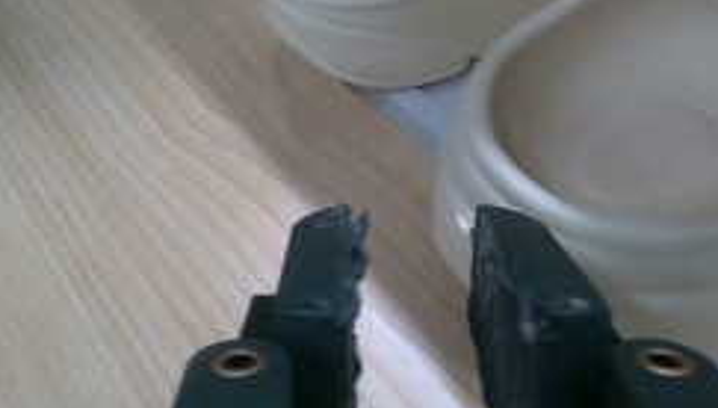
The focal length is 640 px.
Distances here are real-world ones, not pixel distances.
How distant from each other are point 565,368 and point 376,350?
0.108 m

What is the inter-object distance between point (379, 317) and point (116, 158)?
0.381ft

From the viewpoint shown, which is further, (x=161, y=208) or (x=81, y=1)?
(x=81, y=1)

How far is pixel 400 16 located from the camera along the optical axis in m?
0.194

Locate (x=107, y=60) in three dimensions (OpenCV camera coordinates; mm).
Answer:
(-103, -59, 266)

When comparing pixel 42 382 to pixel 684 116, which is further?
pixel 42 382

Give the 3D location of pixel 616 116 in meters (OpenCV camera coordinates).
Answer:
(0.066, -0.022, 0.164)

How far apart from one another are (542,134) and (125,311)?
132mm

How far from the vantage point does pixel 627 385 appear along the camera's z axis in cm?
6.7

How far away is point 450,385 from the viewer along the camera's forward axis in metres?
0.171

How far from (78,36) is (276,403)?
10.08 inches

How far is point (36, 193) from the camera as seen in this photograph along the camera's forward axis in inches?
8.95

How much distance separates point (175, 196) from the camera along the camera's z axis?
0.720ft

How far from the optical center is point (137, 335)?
7.48 inches

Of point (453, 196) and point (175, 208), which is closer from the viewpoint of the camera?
point (453, 196)

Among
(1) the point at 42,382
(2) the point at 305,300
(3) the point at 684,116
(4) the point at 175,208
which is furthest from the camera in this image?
(4) the point at 175,208

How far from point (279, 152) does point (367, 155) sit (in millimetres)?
31

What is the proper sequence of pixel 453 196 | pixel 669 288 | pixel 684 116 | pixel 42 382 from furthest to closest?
1. pixel 42 382
2. pixel 684 116
3. pixel 453 196
4. pixel 669 288

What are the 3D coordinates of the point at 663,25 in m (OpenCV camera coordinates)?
(0.082, -0.048, 0.174)

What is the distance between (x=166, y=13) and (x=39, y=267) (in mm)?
127

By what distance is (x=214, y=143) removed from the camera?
0.761 ft

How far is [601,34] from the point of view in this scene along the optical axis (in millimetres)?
165

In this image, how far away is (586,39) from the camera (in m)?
0.163
